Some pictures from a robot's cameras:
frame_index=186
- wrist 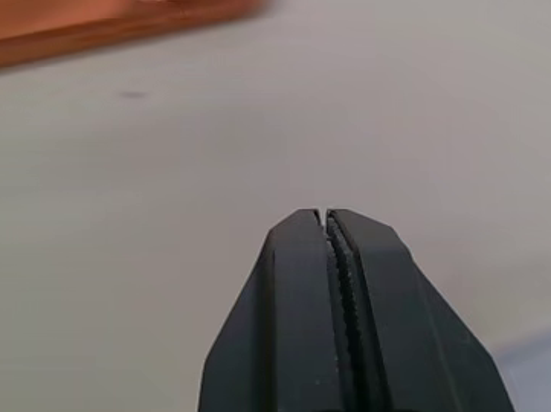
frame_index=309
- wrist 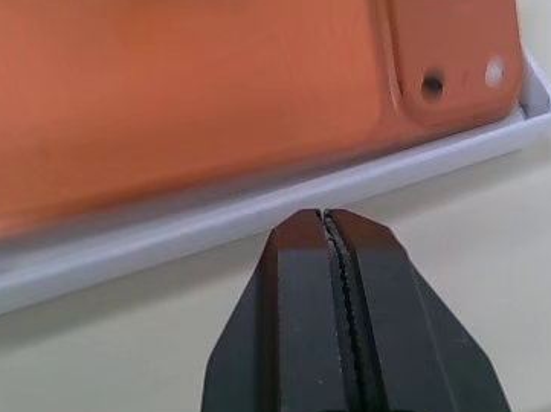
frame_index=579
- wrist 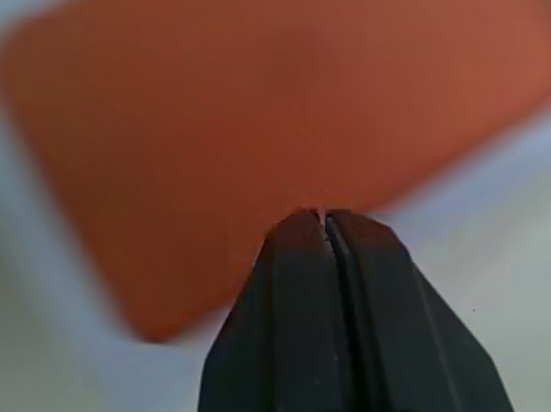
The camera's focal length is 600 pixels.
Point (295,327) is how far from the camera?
6.7 centimeters.
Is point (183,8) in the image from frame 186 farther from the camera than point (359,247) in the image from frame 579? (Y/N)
Y.
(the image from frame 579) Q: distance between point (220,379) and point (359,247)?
2.4 centimeters.
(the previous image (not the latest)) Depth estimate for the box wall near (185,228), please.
14.7 centimeters.
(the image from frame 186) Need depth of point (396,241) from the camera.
8.1 centimeters.
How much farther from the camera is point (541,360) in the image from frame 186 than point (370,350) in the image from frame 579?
9.6 centimeters.
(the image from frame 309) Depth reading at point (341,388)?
6.1 centimeters.
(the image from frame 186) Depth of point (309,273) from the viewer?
7.4 centimeters.
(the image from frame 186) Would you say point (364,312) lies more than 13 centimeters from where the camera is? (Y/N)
N.
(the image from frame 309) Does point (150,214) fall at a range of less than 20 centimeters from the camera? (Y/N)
Y.
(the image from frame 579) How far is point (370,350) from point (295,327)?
0.9 centimeters.
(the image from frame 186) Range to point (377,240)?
8.1 centimeters.
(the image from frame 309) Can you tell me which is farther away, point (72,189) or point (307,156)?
Point (307,156).
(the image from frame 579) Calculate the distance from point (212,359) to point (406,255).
2.8 centimeters.
